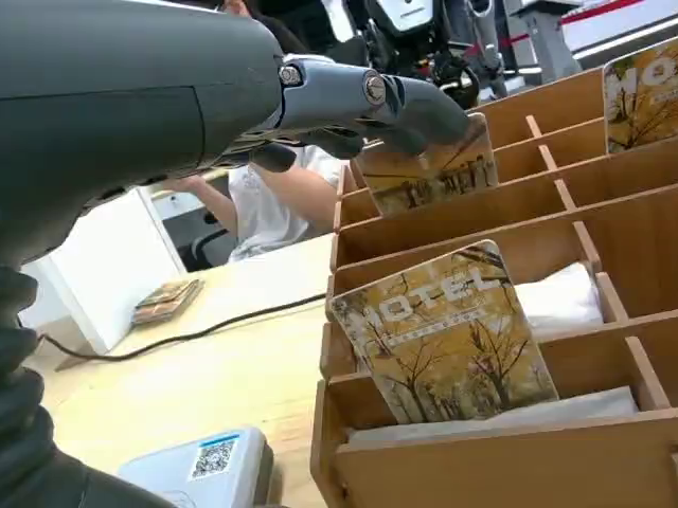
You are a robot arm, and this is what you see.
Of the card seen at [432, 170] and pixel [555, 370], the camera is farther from the card seen at [432, 170].
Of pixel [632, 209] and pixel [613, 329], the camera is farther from pixel [632, 209].
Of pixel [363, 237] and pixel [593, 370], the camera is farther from pixel [363, 237].
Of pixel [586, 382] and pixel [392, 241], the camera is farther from pixel [392, 241].
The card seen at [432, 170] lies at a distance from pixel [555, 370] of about 85 millimeters.
